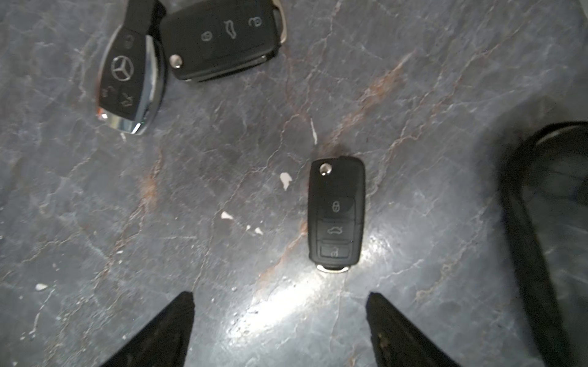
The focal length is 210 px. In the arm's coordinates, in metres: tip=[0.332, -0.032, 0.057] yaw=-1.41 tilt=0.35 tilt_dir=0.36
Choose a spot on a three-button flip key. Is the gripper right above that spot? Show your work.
Three-button flip key: at (336, 213)
Going straight down, the gripper lands at: (289, 252)
Error right in the image: about 0.028 m
Error up in the image: about 0.032 m
Image right, in the arm's axes = (cos(yaw), sin(yaw)) = (cos(-1.41), sin(-1.41)) = (0.160, -0.987)
Image up, in the arm's axes = (-sin(yaw), cos(yaw)) = (0.987, 0.160)
Move = error right * image right + error up * image up = 0.028 * (0.160, -0.987) + 0.032 * (0.987, 0.160) = (0.036, -0.023) m
Target = tip + move = (0.332, -0.032) + (0.036, -0.023) = (0.368, -0.055) m
Distance to move = sqrt(0.036^2 + (-0.023)^2) = 0.043 m
Lined up (within 0.02 m)? 0.043 >= 0.02, so no
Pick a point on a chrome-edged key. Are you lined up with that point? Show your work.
Chrome-edged key: at (130, 79)
Going straight down, the gripper lands at: (289, 252)
Error right in the image: about -0.090 m
Error up in the image: about 0.103 m
Image right, in the arm's axes = (cos(yaw), sin(yaw)) = (cos(-1.41), sin(-1.41)) = (0.160, -0.987)
Image up, in the arm's axes = (-sin(yaw), cos(yaw)) = (0.987, 0.160)
Move = error right * image right + error up * image up = -0.090 * (0.160, -0.987) + 0.103 * (0.987, 0.160) = (0.087, 0.105) m
Target = tip + move = (0.332, -0.032) + (0.087, 0.105) = (0.419, 0.073) m
Distance to move = sqrt(0.087^2 + 0.105^2) = 0.136 m
Lined up (within 0.02 m)? 0.136 >= 0.02, so no
